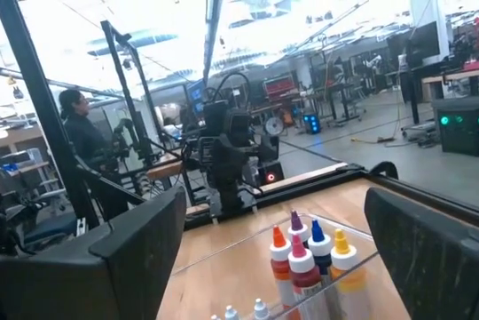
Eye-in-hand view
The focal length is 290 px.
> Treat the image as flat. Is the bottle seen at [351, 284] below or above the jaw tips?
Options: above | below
below
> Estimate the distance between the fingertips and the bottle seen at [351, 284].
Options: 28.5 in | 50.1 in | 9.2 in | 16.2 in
9.2 in
